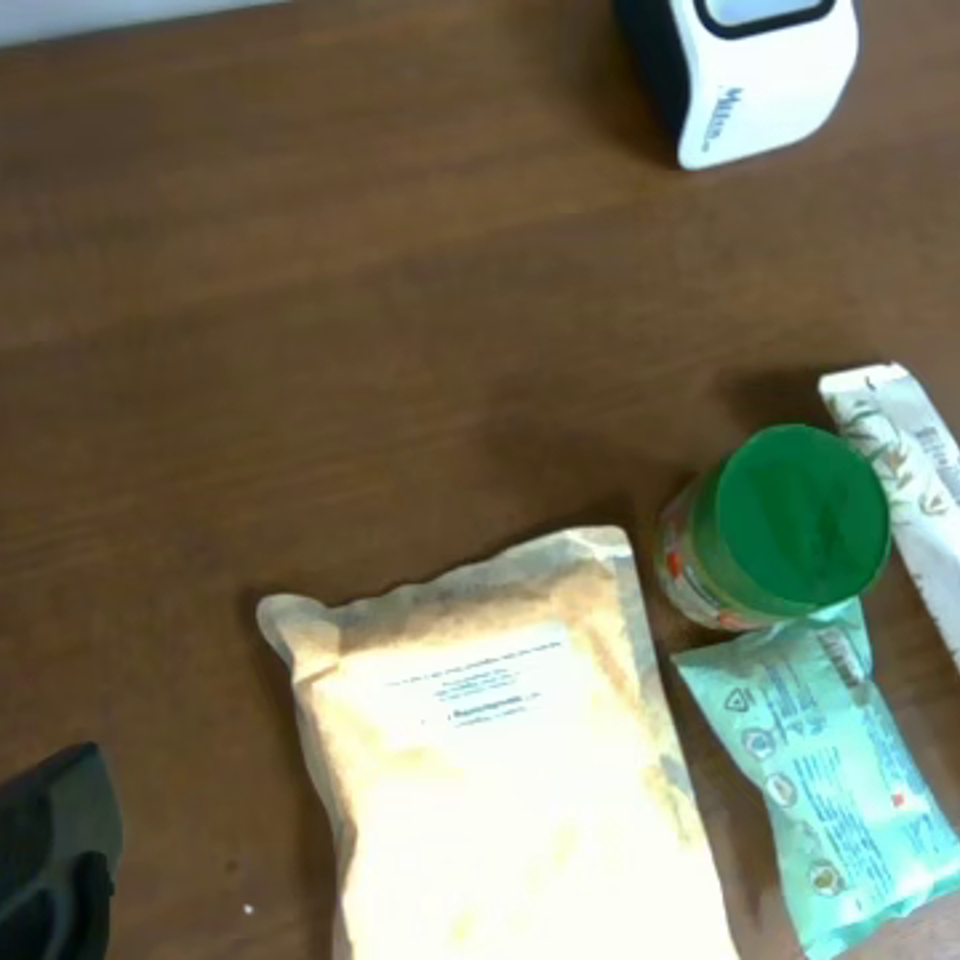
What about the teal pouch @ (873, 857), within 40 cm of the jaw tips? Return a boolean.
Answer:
true
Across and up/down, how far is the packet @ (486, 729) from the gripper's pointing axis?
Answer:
left 2.4 cm / down 15.4 cm
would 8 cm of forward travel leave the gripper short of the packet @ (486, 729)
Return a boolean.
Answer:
true
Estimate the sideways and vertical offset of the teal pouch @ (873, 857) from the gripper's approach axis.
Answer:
right 12.1 cm / down 19.5 cm
